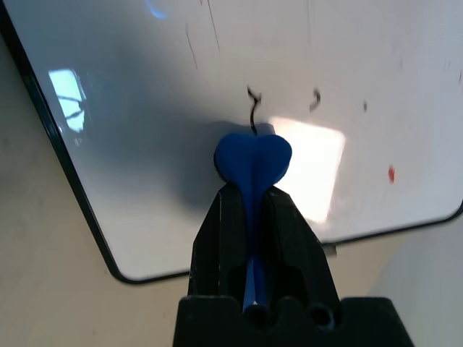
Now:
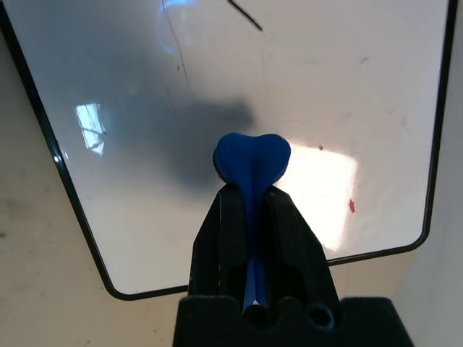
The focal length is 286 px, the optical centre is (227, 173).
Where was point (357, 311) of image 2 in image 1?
on the gripper
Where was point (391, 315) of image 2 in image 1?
on the gripper
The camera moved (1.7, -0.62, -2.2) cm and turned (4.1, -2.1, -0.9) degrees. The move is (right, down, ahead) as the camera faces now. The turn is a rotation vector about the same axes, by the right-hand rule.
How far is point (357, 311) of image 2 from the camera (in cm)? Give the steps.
Match in image 1: it moves with the camera, so can't triangulate
Depth by eye ≈ 6.1 cm
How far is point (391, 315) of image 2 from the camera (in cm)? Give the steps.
Match in image 1: it moves with the camera, so can't triangulate
Depth by eye ≈ 6.1 cm
